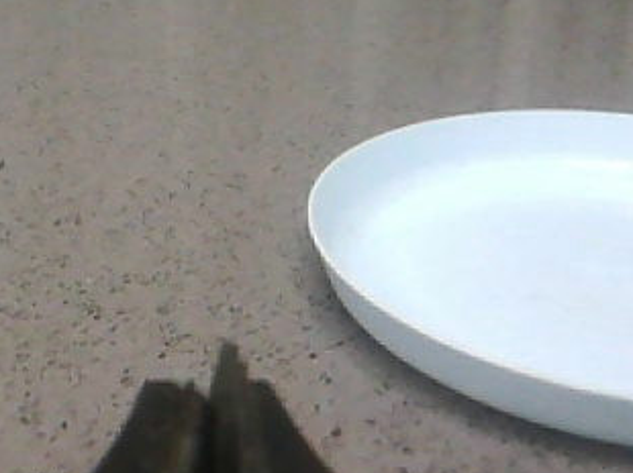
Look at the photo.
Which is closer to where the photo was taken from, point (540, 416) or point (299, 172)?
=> point (540, 416)
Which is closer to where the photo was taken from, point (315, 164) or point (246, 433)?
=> point (246, 433)
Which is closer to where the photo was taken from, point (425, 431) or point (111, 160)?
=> point (425, 431)
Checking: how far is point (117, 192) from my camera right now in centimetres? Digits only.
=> 36.3
